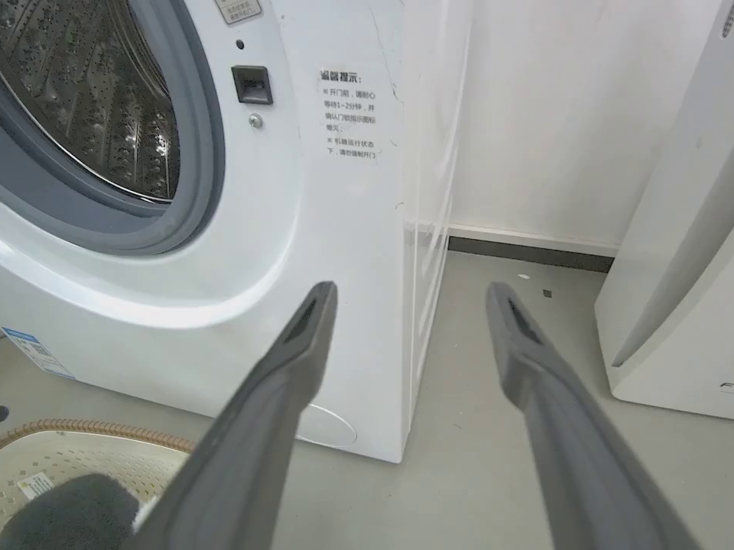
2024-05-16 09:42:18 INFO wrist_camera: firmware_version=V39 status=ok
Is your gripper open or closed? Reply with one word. Open
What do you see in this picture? Your two grey gripper fingers are in front of a white front-loading washing machine on a grey floor, with a basket holding something dark at the lower left and another white object at the right.
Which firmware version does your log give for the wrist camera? The log gives the wrist camera firmware version as V39.
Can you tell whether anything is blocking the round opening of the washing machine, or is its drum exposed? The drum is exposed, with nothing covering the round opening.
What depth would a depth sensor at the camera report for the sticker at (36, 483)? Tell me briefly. Maybe 0.455m.
